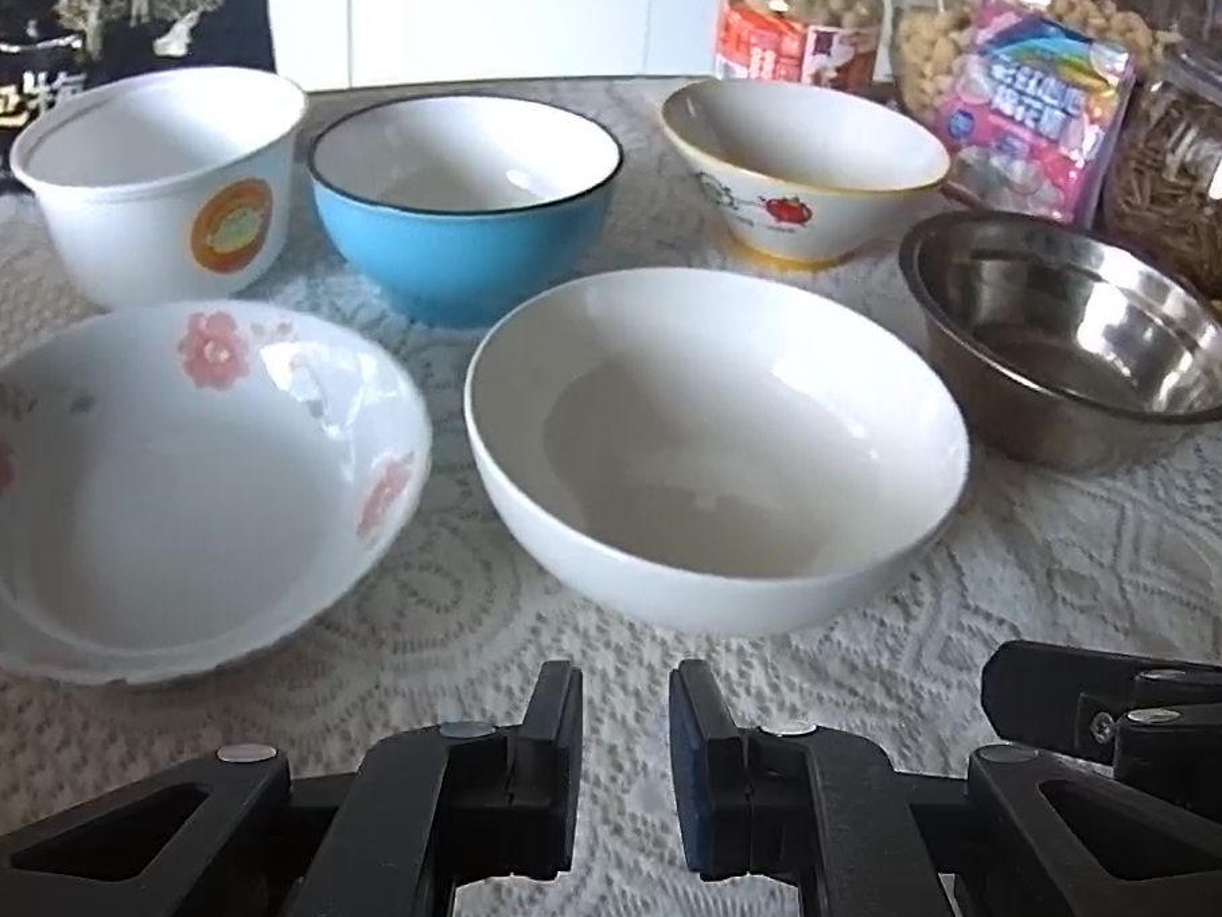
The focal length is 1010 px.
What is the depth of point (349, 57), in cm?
174.0
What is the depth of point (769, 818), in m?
0.100
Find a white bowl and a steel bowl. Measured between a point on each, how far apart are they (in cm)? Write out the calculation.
White bowl: at (715, 454), depth ≈ 37.0 cm
Steel bowl: at (1073, 357), depth ≈ 46.2 cm
Difference in the image plane ≈ 19.5 cm
Depth difference = 46.2 - 37.0 = 9.2 cm
Distance = sqrt(difference in the image plane^2 + depth difference^2) = sqrt(19.5^2 + 9.2^2) = 21.6 cm
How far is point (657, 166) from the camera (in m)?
0.603
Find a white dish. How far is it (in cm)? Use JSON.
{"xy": [782, 132], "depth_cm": 55.4}
